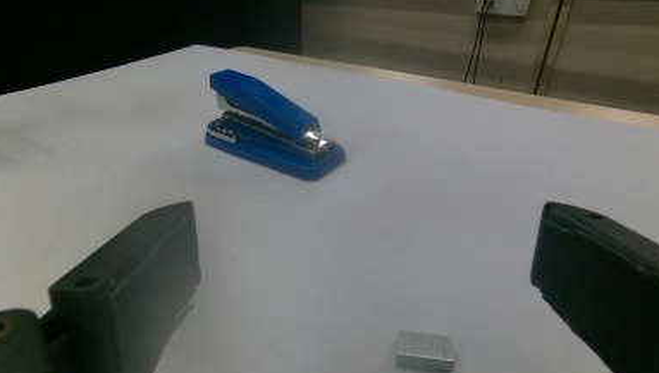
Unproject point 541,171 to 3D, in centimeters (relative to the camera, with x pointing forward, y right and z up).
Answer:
(29.4, 16.7, 1.2)

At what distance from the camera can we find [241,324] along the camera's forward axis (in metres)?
0.183

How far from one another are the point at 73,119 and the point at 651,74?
154.1 cm

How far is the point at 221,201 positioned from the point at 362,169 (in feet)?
0.371

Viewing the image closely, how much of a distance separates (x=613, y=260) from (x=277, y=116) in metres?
0.259

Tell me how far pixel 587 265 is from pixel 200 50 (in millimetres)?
681

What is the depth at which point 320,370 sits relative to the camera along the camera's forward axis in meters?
0.162

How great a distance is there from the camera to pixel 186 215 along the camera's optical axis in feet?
0.279

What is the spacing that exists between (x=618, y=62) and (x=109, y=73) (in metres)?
1.447

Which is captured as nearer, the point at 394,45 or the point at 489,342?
the point at 489,342

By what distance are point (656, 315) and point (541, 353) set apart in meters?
0.125

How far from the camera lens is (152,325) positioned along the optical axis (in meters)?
0.069

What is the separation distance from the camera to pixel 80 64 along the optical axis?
2.595 ft

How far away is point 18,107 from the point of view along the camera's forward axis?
443 millimetres

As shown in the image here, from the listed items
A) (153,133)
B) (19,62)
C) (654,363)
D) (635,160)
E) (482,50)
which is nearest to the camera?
(654,363)

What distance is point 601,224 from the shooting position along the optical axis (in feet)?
0.252

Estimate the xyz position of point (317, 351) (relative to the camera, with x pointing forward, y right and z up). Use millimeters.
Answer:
(170, -6, -76)

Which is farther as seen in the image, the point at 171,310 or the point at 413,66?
the point at 413,66

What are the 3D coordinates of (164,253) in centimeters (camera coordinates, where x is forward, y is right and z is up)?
(7.4, -3.3, -1.3)

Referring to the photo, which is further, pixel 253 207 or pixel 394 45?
pixel 394 45

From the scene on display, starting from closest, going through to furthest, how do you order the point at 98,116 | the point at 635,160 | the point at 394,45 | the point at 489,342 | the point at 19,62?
the point at 489,342 → the point at 635,160 → the point at 98,116 → the point at 19,62 → the point at 394,45

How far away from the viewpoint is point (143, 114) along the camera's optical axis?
413 mm

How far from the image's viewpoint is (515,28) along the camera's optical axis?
1311 millimetres
